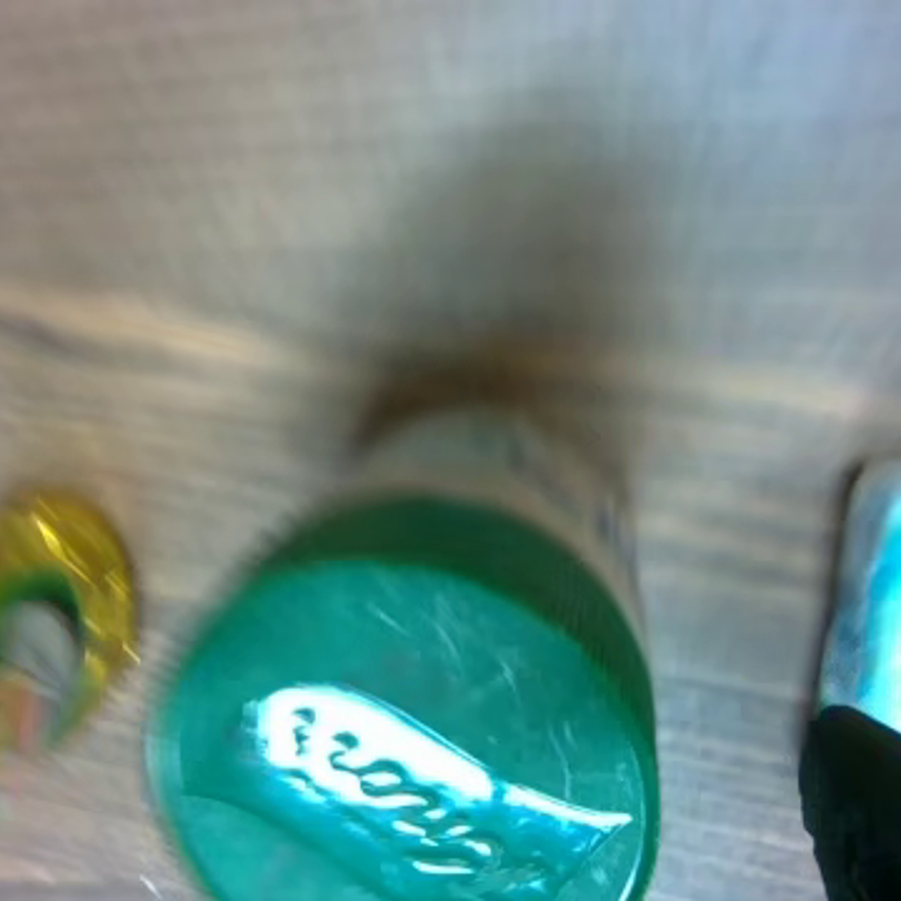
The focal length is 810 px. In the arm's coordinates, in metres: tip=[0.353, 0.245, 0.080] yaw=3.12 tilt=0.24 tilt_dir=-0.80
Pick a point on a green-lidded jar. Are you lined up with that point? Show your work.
Green-lidded jar: pixel (401, 724)
Spot straight below the gripper: (411, 745)
Offset right in the picture ≈ 0.000 m
Offset up in the picture ≈ 0.006 m
Picture right, in the arm's axes = (cos(yaw), sin(yaw)) = (cos(3.12), sin(3.12)) = (-1.000, 0.022)
Picture up, in the arm's axes = (-sin(yaw), cos(yaw)) = (-0.022, -1.000)
Move = offset right × picture right + offset up × picture up = 0.000 × (-1.000, 0.022) + 0.006 × (-0.022, -1.000) = (0.000, -0.006) m
New position = tip + move = (0.353, 0.245) + (0.000, -0.006) = (0.353, 0.239) m
Distance to move = √(0.000² + (-0.006)²) = 0.006 m
Lined up (within 0.02 m)? 0.006 < 0.02, so yes
